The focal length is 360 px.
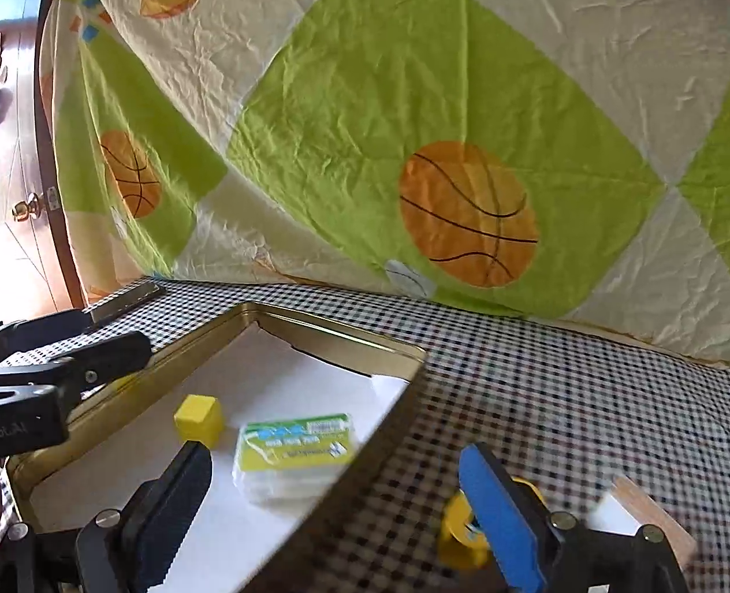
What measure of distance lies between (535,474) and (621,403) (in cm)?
14.6

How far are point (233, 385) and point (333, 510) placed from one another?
0.166m

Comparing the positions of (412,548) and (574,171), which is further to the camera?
(574,171)

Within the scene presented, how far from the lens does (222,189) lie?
1.499 ft

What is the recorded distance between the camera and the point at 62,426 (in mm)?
76

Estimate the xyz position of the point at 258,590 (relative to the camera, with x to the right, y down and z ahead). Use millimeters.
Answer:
(-44, 125, 108)

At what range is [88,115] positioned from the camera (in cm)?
43.9

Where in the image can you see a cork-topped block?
(648, 508)

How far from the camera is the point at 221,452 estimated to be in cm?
21.9

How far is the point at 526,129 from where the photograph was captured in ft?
1.003

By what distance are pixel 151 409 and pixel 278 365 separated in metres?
0.125

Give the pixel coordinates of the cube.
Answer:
[197, 420]

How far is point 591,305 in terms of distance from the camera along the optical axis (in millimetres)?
351

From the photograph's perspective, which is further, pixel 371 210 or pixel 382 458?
pixel 371 210

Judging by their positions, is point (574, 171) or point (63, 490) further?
point (574, 171)

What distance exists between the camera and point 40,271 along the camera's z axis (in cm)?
60.9

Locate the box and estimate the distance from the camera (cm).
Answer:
[298, 462], 18.6 cm

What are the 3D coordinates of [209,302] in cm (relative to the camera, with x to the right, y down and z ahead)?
(-21.9, 0.5, 46.9)

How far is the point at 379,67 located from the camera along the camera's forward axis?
0.321 meters

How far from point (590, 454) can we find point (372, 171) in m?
0.344
